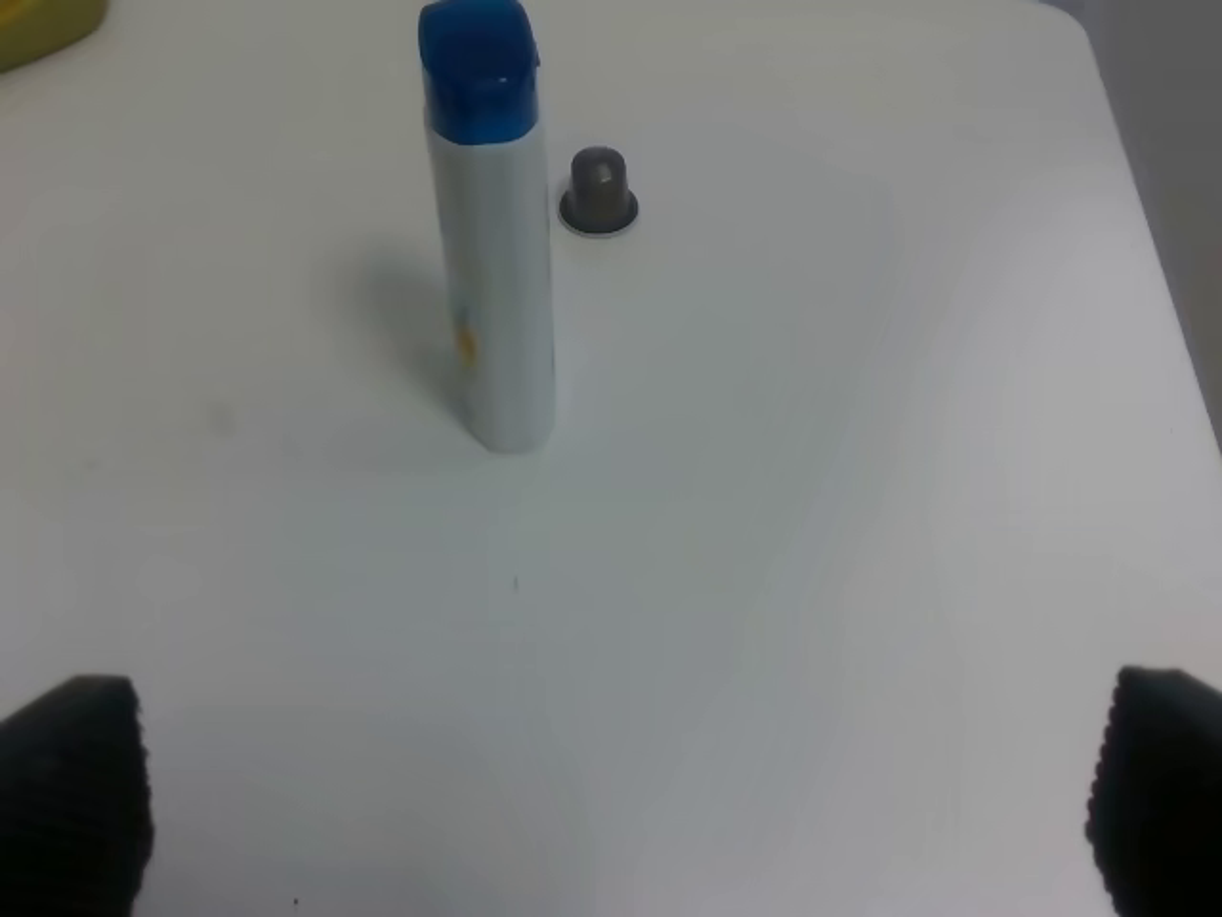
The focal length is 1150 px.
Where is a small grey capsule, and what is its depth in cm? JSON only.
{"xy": [598, 190], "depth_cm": 50.1}
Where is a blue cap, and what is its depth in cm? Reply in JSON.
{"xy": [482, 77], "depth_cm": 31.4}
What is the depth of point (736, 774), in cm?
36.6
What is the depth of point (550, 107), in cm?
57.2
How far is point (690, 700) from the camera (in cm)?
38.1
